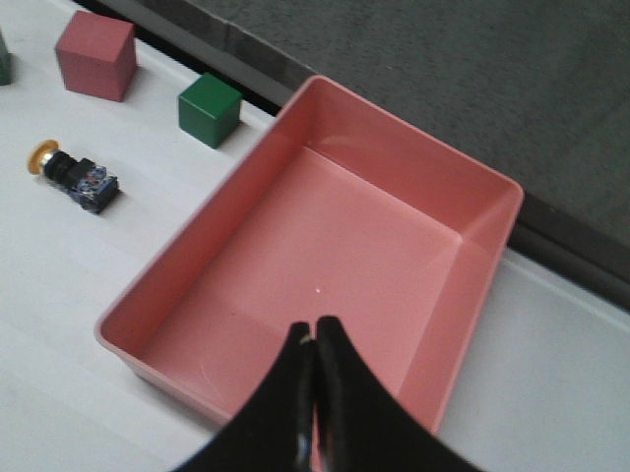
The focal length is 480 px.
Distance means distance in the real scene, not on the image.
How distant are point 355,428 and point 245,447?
0.052 feet

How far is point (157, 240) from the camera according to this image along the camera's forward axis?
0.471 meters

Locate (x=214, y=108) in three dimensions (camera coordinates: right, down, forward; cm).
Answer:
(-10.0, -11.9, 49.9)

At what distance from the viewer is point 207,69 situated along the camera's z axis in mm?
577

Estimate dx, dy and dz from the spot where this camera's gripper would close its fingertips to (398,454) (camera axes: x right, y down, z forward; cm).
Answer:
(0.8, -0.2, -5.3)

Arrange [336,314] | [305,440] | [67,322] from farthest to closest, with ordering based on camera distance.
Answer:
[336,314]
[67,322]
[305,440]

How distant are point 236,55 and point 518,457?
1.595ft

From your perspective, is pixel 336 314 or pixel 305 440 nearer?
pixel 305 440

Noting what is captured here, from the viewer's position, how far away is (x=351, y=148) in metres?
0.523

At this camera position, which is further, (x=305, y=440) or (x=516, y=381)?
(x=516, y=381)

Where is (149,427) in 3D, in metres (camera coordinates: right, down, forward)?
(-0.129, 0.161, 0.387)

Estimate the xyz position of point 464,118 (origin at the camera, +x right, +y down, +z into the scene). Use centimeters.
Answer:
(16.0, -11.1, 51.1)

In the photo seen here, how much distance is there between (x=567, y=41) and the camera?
623 mm

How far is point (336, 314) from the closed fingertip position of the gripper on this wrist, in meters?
0.354

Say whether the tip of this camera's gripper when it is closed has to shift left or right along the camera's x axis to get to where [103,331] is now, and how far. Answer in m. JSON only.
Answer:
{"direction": "left", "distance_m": 0.141}

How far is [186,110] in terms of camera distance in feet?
1.665

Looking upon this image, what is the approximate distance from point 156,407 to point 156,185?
0.218 metres

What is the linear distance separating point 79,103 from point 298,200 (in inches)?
10.20

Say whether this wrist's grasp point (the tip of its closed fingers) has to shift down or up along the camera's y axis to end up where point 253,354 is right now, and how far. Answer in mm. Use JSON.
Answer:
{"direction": "down", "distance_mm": 83}

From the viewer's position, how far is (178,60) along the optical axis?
1.924 feet

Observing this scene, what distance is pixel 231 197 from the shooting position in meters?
0.425

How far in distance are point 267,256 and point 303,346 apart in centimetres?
38.3

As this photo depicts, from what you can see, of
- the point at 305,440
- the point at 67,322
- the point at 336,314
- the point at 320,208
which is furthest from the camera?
the point at 320,208

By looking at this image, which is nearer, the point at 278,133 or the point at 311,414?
the point at 311,414

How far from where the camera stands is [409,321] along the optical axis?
480 mm

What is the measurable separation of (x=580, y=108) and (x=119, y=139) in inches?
20.32

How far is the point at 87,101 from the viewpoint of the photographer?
531 mm
